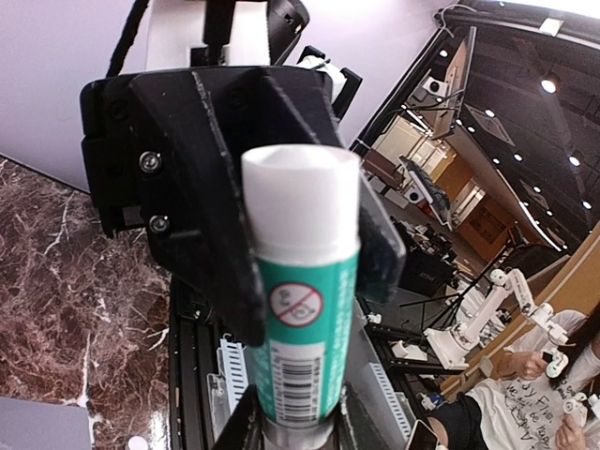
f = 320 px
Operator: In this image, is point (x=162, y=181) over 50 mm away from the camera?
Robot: yes
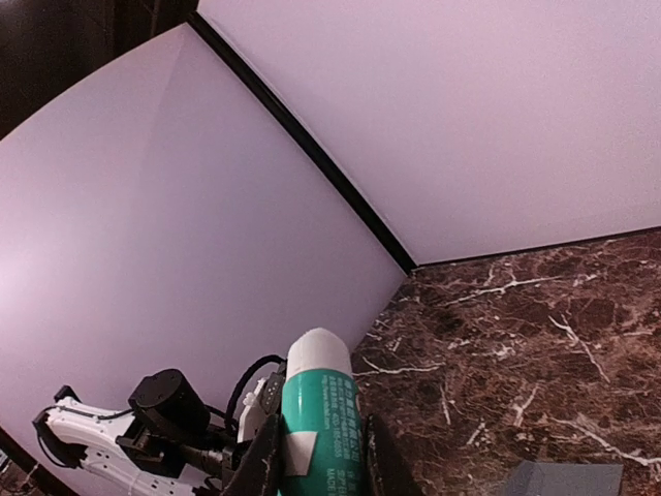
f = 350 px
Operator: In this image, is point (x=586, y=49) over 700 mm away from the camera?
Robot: no
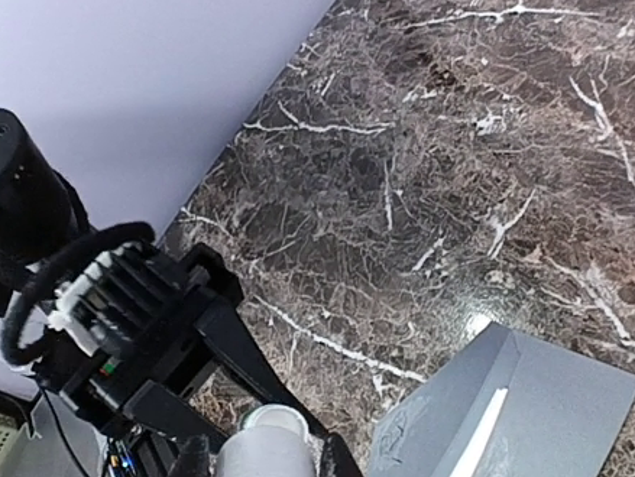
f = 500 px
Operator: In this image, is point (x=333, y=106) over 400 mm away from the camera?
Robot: yes
